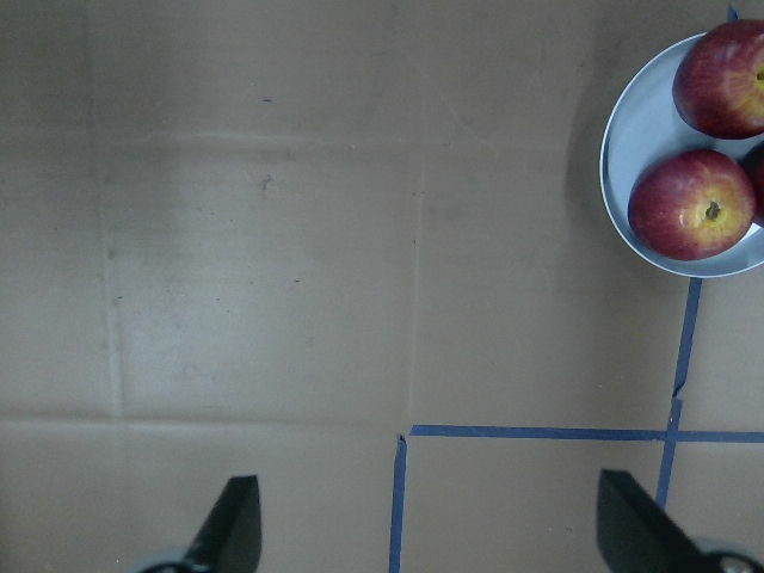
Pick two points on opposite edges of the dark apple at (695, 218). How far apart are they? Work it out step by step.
Real span ≈ 7.4 cm
Edges: (675, 156), (708, 255)
Span in pixels = √((708 − 675)² + (255 − 156)²) = 104 px
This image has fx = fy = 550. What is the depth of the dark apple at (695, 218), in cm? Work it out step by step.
Distance = focal length × real span / span in pixels = 550 × 7.4 / 104 = 39.1 cm
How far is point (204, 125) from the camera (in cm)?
42.2
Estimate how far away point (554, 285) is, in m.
0.455
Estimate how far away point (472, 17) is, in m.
0.412
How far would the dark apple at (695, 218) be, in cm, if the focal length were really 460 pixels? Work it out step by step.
Distance = focal length × real span / span in pixels = 460 × 7.4 / 104 = 32.7 cm
